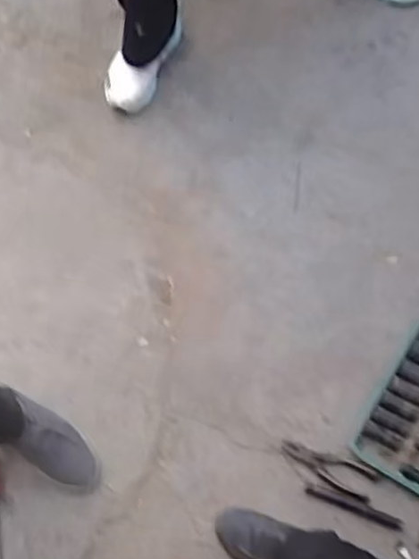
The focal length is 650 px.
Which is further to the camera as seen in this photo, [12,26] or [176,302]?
[12,26]

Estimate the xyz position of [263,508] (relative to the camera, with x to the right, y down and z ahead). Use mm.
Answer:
(101, 434, 1211)

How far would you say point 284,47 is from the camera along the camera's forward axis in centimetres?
160.1

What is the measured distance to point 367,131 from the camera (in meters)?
1.53

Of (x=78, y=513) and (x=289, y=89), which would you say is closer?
(x=78, y=513)

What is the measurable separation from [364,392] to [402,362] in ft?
0.30

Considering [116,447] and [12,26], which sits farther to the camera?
[12,26]

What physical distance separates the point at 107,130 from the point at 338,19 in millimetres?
586

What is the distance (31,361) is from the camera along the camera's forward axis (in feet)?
4.17

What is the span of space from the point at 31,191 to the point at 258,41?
628mm

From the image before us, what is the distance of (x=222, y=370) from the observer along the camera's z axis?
131.3 cm

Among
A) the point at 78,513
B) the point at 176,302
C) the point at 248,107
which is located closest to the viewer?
the point at 78,513

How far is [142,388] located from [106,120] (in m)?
0.61

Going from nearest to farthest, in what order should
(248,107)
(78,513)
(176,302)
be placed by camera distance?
1. (78,513)
2. (176,302)
3. (248,107)

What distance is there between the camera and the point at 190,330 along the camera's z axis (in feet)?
4.42

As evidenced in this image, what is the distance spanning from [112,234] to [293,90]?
1.753 ft

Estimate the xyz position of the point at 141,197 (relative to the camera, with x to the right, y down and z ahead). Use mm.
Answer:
(-151, -173, 1440)

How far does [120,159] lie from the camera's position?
4.808ft

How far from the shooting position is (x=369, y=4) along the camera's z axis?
5.348 ft

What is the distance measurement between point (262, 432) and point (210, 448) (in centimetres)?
10.5

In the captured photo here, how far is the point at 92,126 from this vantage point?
1.48 m

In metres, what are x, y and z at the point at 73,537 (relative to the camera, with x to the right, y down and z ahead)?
(-0.251, 0.480, 1.146)

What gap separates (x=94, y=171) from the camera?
1450 mm
